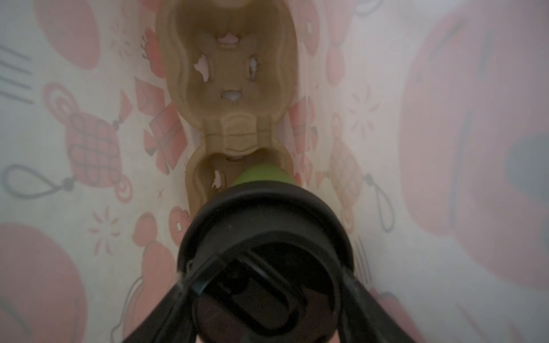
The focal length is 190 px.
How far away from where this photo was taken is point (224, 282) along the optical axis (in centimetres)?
7.1

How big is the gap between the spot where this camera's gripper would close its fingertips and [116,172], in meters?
0.093

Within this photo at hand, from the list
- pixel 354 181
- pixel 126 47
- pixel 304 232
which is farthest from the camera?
pixel 126 47

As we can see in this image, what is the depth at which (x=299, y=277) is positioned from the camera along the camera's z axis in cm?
7.3

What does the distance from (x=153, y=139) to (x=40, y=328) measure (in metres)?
0.104

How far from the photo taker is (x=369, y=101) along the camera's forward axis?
0.078m

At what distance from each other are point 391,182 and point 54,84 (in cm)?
13.2

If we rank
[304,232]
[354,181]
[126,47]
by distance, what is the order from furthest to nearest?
[126,47]
[354,181]
[304,232]

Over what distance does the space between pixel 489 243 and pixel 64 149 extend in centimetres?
13.5

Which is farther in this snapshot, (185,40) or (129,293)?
(185,40)

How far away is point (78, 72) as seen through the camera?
3.34 inches

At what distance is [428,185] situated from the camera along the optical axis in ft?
0.182

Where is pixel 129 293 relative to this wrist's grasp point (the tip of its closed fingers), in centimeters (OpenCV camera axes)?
(-7.6, 1.8, 1.3)

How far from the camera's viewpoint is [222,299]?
7.2cm

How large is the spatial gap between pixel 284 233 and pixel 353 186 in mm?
46

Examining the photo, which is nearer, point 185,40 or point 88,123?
point 88,123

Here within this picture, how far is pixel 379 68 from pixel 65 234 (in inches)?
5.23

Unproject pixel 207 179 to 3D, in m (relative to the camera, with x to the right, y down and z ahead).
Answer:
(-0.047, 0.013, 0.154)

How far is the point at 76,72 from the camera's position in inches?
3.31

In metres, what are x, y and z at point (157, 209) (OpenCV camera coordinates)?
(-0.081, 0.033, 0.143)

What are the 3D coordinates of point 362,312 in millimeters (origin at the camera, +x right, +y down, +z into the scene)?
(33, 48, 66)

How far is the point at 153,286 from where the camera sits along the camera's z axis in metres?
0.131

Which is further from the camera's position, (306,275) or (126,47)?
(126,47)

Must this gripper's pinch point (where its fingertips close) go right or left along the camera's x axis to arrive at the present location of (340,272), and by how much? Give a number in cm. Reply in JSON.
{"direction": "right", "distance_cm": 3.0}

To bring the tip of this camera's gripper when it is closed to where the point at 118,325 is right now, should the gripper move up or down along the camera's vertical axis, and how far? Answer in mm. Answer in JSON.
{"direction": "down", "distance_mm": 27}

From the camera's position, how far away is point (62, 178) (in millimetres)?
75

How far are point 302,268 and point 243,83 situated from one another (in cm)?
13.1
